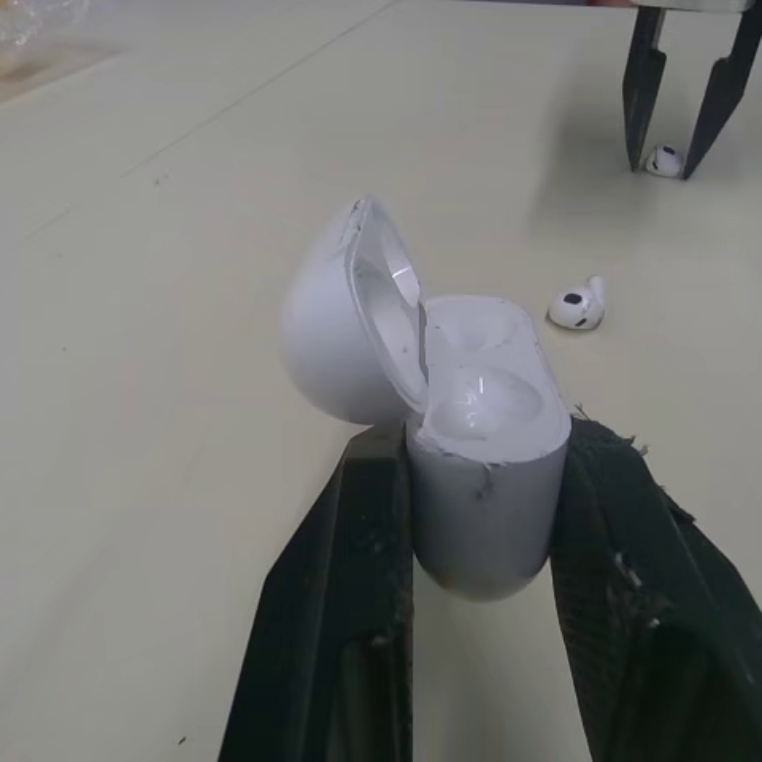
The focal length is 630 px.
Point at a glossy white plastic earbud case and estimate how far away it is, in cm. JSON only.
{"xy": [451, 365], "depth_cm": 8.7}
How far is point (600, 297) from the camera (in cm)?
21.8
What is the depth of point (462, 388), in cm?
8.2
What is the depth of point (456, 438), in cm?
7.4
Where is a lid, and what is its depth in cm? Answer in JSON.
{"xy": [353, 321], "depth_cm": 7.7}
